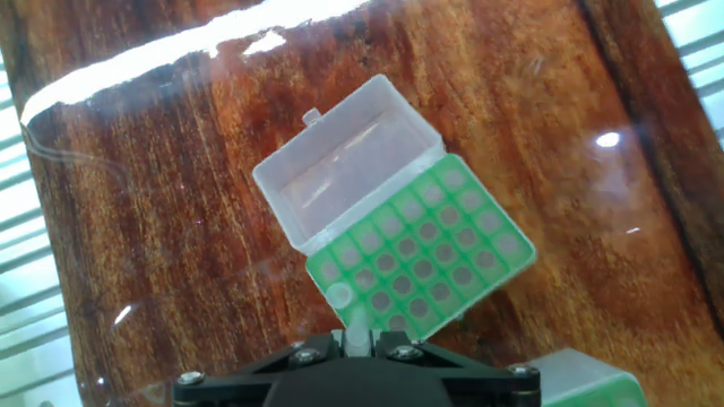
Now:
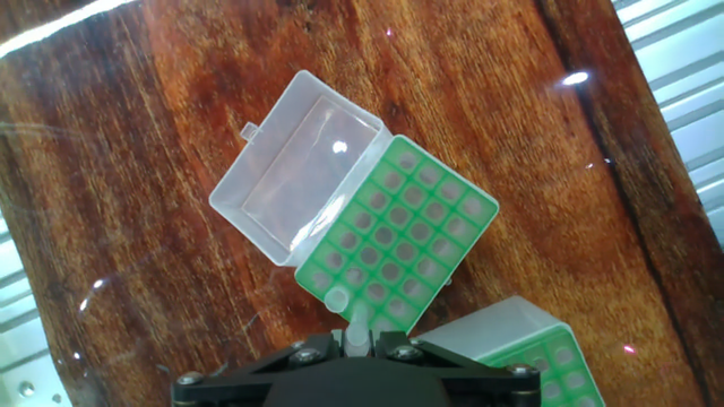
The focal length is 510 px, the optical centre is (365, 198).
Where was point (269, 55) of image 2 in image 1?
[324, 87]
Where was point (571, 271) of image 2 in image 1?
[629, 326]
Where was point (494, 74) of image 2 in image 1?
[552, 114]
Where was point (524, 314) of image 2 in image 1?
[579, 365]
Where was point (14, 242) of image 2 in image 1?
[54, 257]
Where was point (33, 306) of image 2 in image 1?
[64, 323]
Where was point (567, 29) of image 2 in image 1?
[628, 74]
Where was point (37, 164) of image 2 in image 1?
[86, 181]
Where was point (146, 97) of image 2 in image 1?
[200, 122]
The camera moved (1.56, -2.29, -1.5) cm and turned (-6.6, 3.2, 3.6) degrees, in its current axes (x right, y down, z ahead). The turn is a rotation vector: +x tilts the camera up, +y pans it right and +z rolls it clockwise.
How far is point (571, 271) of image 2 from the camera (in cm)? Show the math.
Same point in image 1: (629, 326)
Lens distortion: small
Without the rotation = (629, 326) rotated by (6.6, -3.2, -3.6) degrees = (594, 247)
Shift in y = 247 - 271 = -24 px
Pixels from centre = 247 - 198 = 49 px
Depth = (focal length × move down - pixels from centre × move ahead) / shift = (510 × (-2.29) - 49 × (-1.5)) / (-24) = (-1167.9 - (-73.5)) / (-24) = -1094.4 / (-24) = 45.6 cm
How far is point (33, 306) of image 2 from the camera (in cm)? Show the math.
Same point in image 1: (64, 323)
Lens distortion: small
Without the rotation = (64, 323) rotated by (6.6, -3.2, -3.6) degrees = (39, 285)
Shift in y = 285 - 306 = -21 px
Pixels from centre = 285 - 198 = 87 px
Depth = (focal length × move down - pixels from centre × move ahead) / shift = (510 × (-2.29) - 87 × (-1.5)) / (-21) = (-1167.9 - (-130.5)) / (-21) = -1037.4 / (-21) = 49.4 cm
